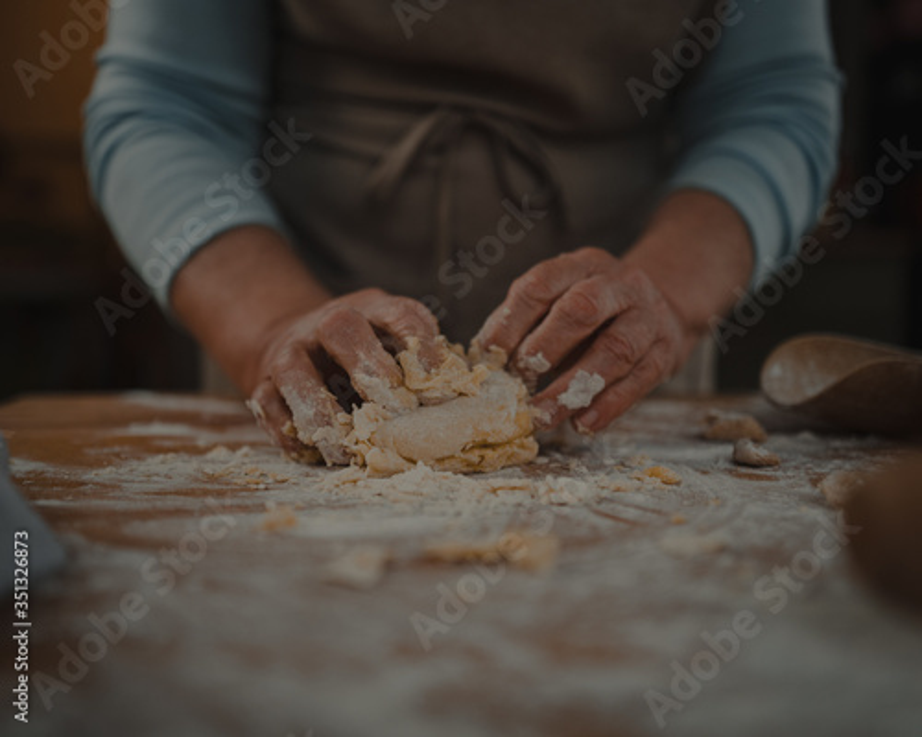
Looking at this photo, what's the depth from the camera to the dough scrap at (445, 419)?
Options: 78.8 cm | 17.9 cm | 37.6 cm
78.8 cm
